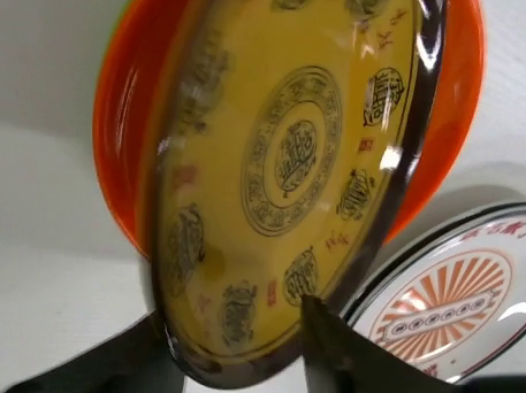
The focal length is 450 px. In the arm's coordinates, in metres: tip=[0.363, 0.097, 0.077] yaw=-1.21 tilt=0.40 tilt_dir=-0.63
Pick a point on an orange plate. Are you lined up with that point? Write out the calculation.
Orange plate: at (144, 37)
Going straight down, the gripper lands at: (243, 302)
Error right in the image ≈ -0.014 m
Error up in the image ≈ 0.075 m
Image right, in the arm's axes = (cos(yaw), sin(yaw)) = (cos(-1.21), sin(-1.21)) = (0.353, -0.936)
Image up, in the arm's axes = (-sin(yaw), cos(yaw)) = (0.936, 0.353)
Move = error right × image right + error up × image up = -0.014 × (0.353, -0.936) + 0.075 × (0.936, 0.353) = (0.065, 0.040) m
Goal = tip + move = (0.363, 0.097) + (0.065, 0.040) = (0.428, 0.137) m
Distance to move = √(0.065² + 0.040²) = 0.076 m
Lined up (within 0.02 m)? 0.076 ≥ 0.02, so no
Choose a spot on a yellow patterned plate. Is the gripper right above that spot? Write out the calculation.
Yellow patterned plate: at (302, 97)
Going straight down, the gripper lands at: (243, 302)
Error right in the image ≈ 0.035 m
Error up in the image ≈ 0.051 m
Image right, in the arm's axes = (cos(yaw), sin(yaw)) = (cos(-1.21), sin(-1.21)) = (0.353, -0.936)
Image up, in the arm's axes = (-sin(yaw), cos(yaw)) = (0.936, 0.353)
Move = error right × image right + error up × image up = 0.035 × (0.353, -0.936) + 0.051 × (0.936, 0.353) = (0.060, -0.015) m
Goal = tip + move = (0.363, 0.097) + (0.060, -0.015) = (0.423, 0.082) m
Distance to move = √(0.060² + (-0.015)²) = 0.062 m
Lined up (within 0.02 m)? 0.062 ≥ 0.02, so no
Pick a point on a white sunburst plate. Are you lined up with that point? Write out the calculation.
White sunburst plate: at (463, 292)
Going straight down, the gripper lands at: (243, 302)
Error right in the image ≈ 0.167 m
Error up in the image ≈ -0.101 m, ignoring height (the point only appears above the landing spot because of the viewpoint)
Image right, in the arm's axes = (cos(yaw), sin(yaw)) = (cos(-1.21), sin(-1.21)) = (0.353, -0.936)
Image up, in the arm's axes = (-sin(yaw), cos(yaw)) = (0.936, 0.353)
Move = error right × image right + error up × image up = 0.167 × (0.353, -0.936) + (-0.101) × (0.936, 0.353) = (-0.036, -0.192) m
Goal = tip + move = (0.363, 0.097) + (-0.036, -0.192) = (0.327, -0.095) m
Distance to move = √((-0.036)² + (-0.192)²) = 0.195 m
Lined up (within 0.02 m)? 0.195 ≥ 0.02, so no
